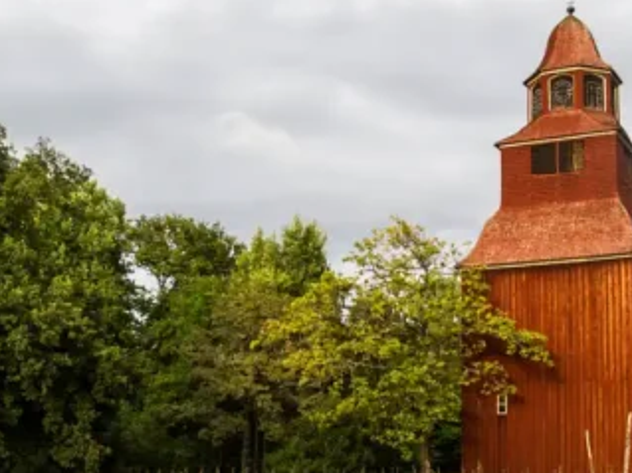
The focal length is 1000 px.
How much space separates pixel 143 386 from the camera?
38.2 meters

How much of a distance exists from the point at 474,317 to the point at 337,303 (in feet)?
14.8

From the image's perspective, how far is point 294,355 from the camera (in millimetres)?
29843

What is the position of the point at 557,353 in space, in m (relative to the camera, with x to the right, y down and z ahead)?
(6.96, 3.35, 28.30)

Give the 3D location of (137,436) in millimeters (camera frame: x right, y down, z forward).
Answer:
(-6777, 7673, 38879)

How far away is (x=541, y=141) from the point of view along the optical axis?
3096cm

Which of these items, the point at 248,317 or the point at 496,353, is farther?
the point at 248,317

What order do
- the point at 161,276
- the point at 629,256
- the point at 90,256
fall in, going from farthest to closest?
the point at 161,276, the point at 90,256, the point at 629,256

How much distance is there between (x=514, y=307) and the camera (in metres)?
29.4

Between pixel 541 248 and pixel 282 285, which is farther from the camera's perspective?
pixel 282 285

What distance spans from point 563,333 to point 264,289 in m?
12.6

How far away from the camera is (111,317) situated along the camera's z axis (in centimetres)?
3285

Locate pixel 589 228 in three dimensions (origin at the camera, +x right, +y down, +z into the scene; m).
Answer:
(8.05, -0.25, 29.09)

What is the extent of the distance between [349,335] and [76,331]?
834 cm

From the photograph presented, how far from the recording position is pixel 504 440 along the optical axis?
94.1 ft

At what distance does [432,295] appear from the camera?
29246 mm

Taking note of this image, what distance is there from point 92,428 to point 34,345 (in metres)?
3.88

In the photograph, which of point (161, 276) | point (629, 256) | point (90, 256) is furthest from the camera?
point (161, 276)

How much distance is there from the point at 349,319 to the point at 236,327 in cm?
714

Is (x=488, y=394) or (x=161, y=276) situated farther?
(x=161, y=276)

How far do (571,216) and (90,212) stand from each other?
17.6m

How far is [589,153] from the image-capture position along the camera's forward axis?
99.4 feet
